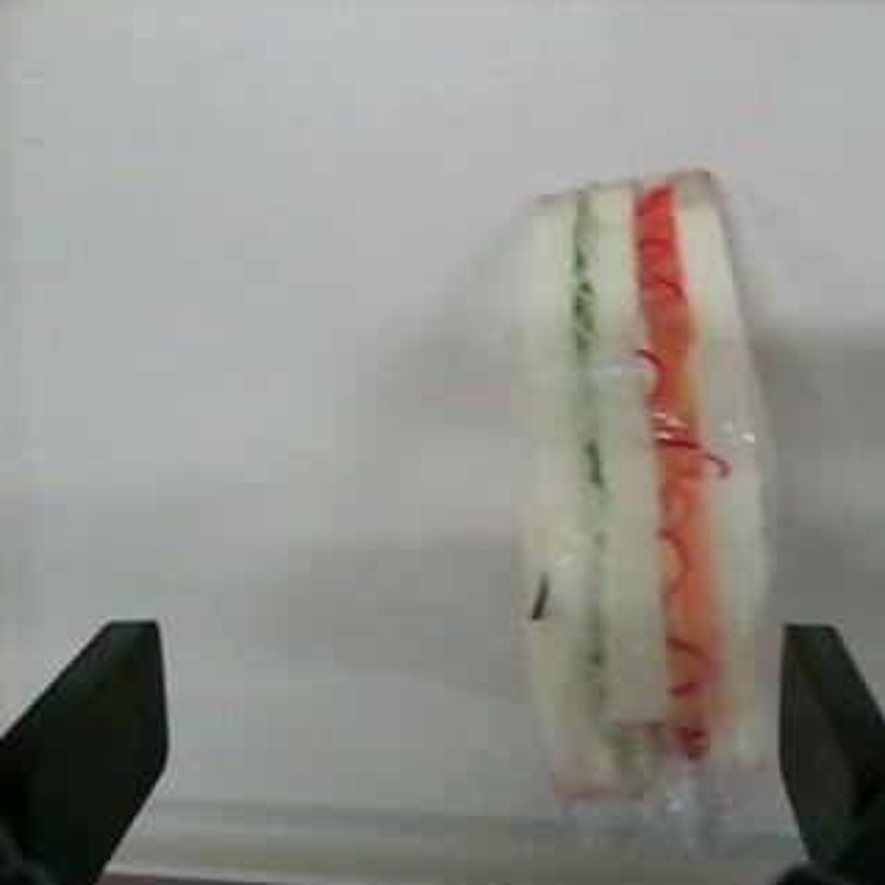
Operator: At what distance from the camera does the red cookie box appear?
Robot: I can't find the red cookie box in this picture.
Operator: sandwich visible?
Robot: yep
